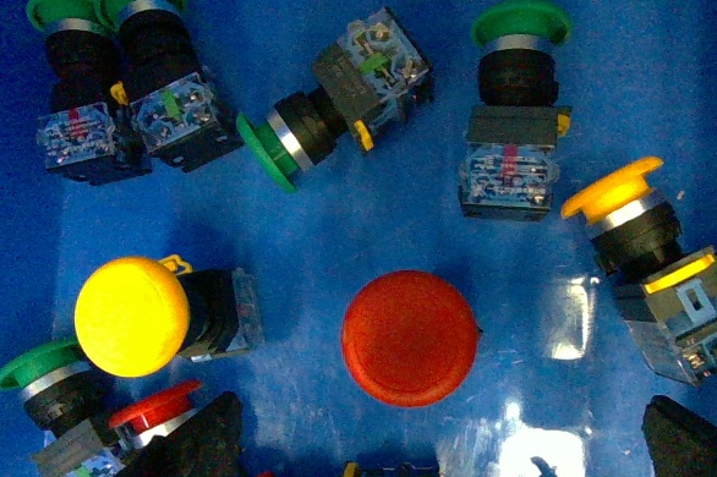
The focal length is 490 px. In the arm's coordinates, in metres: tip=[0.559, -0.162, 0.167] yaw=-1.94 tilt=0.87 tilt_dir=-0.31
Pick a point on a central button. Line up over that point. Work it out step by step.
Central button: pixel (408, 336)
Spot straight below the gripper: (426, 439)
Error right in the picture ≈ -0.006 m
Error up in the picture ≈ 0.023 m
Picture right, in the arm's axes = (cos(yaw), sin(yaw)) = (cos(-1.94), sin(-1.94)) = (-0.361, -0.933)
Picture up, in the arm's axes = (-sin(yaw), cos(yaw)) = (0.933, -0.361)
Move = error right * picture right + error up * picture up = -0.006 * (-0.361, -0.933) + 0.023 * (0.933, -0.361) = (0.024, -0.003) m
Goal = tip + move = (0.559, -0.162) + (0.024, -0.003) = (0.583, -0.165) m
Distance to move = sqrt(0.024^2 + (-0.003)^2) = 0.024 m
Lined up before moving (within 0.02 m)? 0.024 >= 0.02, so no
